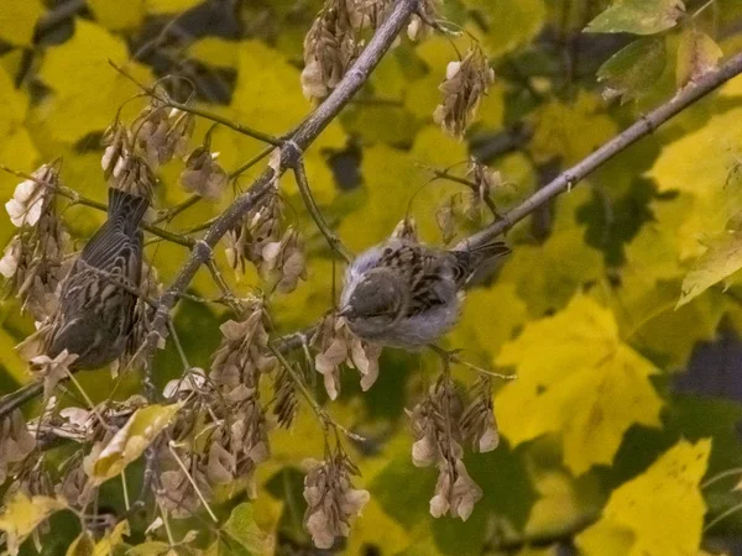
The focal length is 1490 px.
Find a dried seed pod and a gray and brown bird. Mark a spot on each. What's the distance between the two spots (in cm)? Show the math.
Dried seed pod: at (332, 498), depth ≈ 101.3 cm
Gray and brown bird: at (102, 288), depth ≈ 107.8 cm
Offset across the image ≈ 22.0 cm
Depth offset = 107.8 - 101.3 = 6.5 cm
Total distance = √(offset across the image² + depth offset²) = √(22.0² + 6.5²) = 22.9 cm
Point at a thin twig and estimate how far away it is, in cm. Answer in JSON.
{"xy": [199, 110], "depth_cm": 103.8}
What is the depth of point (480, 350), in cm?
155.8
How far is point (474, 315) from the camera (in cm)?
156.3
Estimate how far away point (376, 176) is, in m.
1.500
